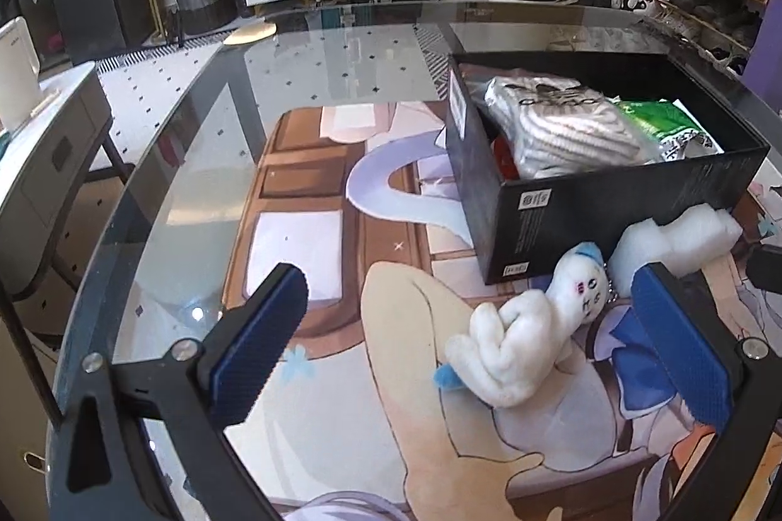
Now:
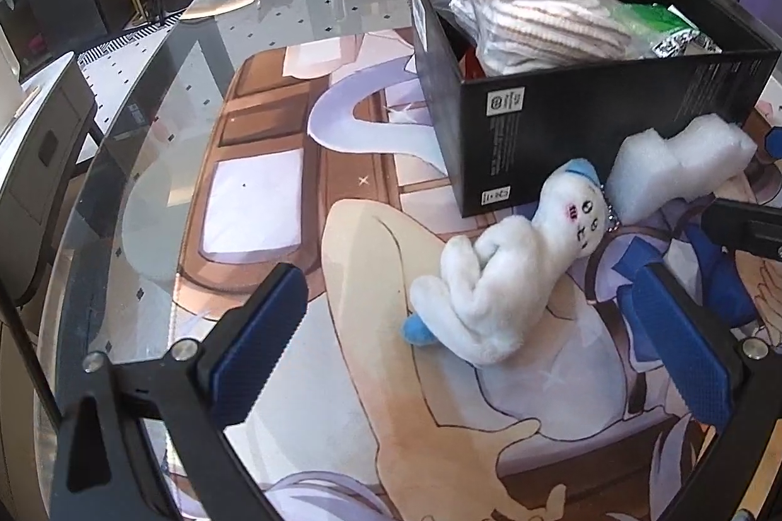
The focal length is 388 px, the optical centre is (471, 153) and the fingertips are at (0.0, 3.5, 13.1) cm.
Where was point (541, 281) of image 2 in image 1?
[552, 343]
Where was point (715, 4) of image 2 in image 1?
[716, 101]
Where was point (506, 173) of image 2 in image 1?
[526, 252]
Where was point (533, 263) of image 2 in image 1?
[547, 328]
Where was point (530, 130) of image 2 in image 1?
[551, 220]
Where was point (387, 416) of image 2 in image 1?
[415, 447]
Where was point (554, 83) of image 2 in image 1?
[574, 183]
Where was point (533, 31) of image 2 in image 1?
[562, 144]
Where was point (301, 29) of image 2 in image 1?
[318, 72]
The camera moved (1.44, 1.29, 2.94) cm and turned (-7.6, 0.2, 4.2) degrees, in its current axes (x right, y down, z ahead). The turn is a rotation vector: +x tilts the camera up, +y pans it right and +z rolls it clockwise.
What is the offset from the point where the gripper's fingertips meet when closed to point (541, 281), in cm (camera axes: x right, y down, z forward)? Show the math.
In image 1: (552, 343)
Lens distortion: too large to triangulate
Depth by eye ≈ 12.3 cm
Right of the camera ≈ 2.3 cm
Down from the camera ≈ 4.3 cm
From the fingertips = (right, down, depth) − fingertips = (2.3, 4.3, 12.3) − (0.0, 3.5, 13.1) = (2.3, 0.8, -0.8) cm
Would closing now pinch that exact spot? maybe
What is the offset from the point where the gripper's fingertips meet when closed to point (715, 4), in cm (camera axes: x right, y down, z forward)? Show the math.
In image 1: (716, 101)
Lens distortion: too large to triangulate
Depth by eye ≈ 18.6 cm
Right of the camera ≈ 14.6 cm
Down from the camera ≈ -8.9 cm
From the fingertips = (right, down, depth) − fingertips = (14.6, -8.9, 18.6) − (0.0, 3.5, 13.1) = (14.6, -12.4, 5.5) cm
Would closing now pinch that exact spot? no
